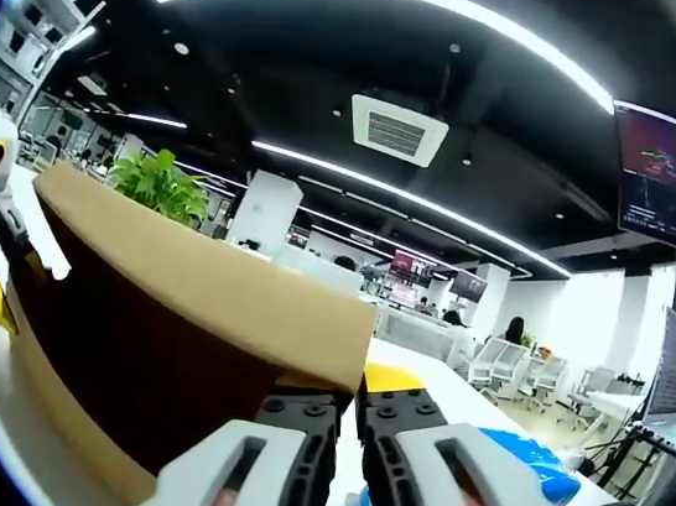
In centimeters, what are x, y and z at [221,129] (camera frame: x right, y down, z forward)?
(-206.0, -214.8, 386.1)

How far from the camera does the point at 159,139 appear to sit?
419.0 centimetres

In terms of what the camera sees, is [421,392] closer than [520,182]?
Yes

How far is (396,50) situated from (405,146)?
116.3 cm

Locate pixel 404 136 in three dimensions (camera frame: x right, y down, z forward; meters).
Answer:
(0.686, -1.202, 2.449)

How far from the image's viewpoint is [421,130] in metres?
2.23

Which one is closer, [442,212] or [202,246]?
[202,246]

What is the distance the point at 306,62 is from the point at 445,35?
1.35m

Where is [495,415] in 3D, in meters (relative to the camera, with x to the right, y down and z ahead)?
(0.410, 0.431, 0.491)

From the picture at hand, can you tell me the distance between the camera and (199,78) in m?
2.56

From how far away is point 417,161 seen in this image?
2.83 m

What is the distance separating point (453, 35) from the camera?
1.24 metres

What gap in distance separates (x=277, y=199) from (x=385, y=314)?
384.8 cm

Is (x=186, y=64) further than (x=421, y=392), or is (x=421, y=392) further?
(x=186, y=64)

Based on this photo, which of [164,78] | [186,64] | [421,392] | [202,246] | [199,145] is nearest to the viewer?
[421,392]

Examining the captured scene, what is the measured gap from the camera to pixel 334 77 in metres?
2.14

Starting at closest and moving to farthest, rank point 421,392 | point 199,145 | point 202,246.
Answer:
point 421,392 < point 202,246 < point 199,145

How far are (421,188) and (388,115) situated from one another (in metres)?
1.75

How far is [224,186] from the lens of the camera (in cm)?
464.5

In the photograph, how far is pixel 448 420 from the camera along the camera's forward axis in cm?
42.8

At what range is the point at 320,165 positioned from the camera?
13.548 feet

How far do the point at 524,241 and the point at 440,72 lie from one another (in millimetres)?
3627

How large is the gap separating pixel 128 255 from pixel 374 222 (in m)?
4.44
